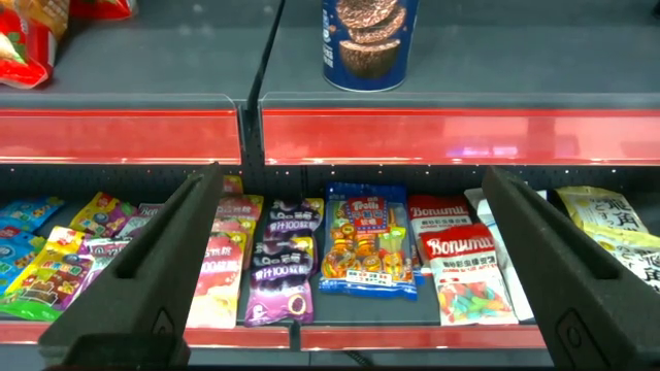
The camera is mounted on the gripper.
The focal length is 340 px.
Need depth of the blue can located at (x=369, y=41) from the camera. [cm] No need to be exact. 25 cm
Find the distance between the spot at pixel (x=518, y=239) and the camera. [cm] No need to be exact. 10 cm
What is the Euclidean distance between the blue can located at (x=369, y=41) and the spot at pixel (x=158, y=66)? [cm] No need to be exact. 20 cm
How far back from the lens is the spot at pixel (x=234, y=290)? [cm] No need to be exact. 53 cm
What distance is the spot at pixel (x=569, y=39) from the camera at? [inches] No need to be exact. 13 in
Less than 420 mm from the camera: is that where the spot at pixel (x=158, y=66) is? yes
